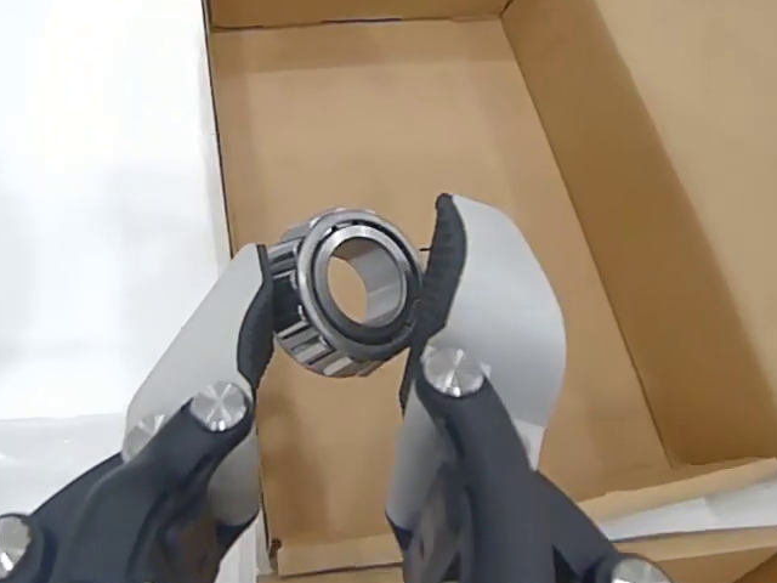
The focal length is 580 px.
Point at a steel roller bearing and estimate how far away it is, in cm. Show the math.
Location: (333, 344)
Opposite edges: (340, 208), (354, 375)
Apparent size = √((354 − 340)² + (375 − 208)²) = 168 px
Physical size ≈ 3.5 cm
Depth = focal length × physical size / apparent size = 580 × 3.5 / 168 = 12.1 cm
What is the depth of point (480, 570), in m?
0.062
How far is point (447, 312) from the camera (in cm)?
9.7
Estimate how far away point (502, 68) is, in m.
0.369
